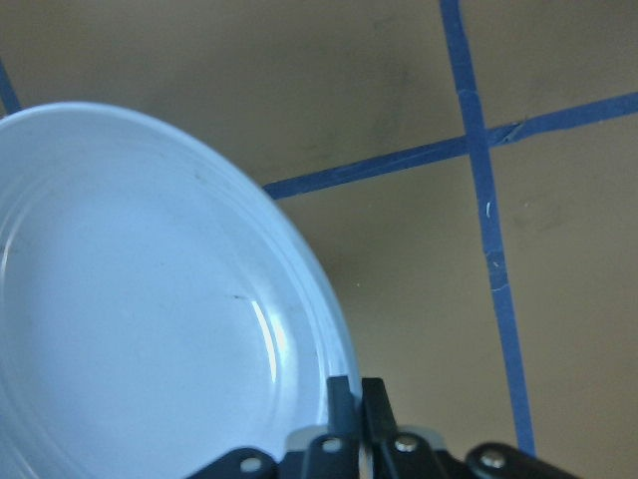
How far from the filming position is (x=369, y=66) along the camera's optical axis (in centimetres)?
23.3

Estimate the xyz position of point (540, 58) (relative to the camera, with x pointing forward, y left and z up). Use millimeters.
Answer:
(223, -107, 88)

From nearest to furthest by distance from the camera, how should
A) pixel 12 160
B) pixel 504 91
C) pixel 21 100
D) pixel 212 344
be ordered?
pixel 12 160, pixel 212 344, pixel 504 91, pixel 21 100

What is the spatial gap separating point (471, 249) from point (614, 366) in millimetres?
109

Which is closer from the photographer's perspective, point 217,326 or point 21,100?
point 217,326

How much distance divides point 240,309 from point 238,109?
0.110 meters

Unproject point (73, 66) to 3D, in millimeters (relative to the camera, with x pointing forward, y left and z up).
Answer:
(250, 134, 95)

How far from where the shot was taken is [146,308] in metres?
0.206

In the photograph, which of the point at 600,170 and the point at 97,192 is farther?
the point at 600,170

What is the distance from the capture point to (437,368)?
279 millimetres

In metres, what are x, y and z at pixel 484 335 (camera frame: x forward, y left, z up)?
(0.269, -0.096, -0.055)

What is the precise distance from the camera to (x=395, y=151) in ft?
0.801

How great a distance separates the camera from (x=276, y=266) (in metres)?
0.193

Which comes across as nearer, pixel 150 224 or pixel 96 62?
pixel 150 224

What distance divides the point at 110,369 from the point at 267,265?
9.0 centimetres

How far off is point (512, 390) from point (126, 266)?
228 mm

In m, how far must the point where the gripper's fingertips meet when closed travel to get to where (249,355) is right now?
0.064

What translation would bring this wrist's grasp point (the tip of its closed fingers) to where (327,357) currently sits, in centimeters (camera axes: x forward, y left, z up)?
(3.6, 0.9, 0.9)

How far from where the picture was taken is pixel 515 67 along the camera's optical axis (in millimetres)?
226

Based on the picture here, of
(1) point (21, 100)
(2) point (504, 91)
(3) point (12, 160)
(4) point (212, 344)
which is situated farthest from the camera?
(1) point (21, 100)

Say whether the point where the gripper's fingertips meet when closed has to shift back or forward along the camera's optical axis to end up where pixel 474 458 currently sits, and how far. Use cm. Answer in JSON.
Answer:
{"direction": "back", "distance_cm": 5.3}

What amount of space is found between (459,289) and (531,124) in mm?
96

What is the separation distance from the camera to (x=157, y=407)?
21.3 centimetres

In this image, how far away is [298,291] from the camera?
7.65 inches

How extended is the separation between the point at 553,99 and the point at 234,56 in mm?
162

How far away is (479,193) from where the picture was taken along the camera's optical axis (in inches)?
9.65

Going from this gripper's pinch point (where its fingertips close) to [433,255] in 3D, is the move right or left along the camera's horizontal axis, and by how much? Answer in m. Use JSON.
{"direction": "right", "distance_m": 0.051}
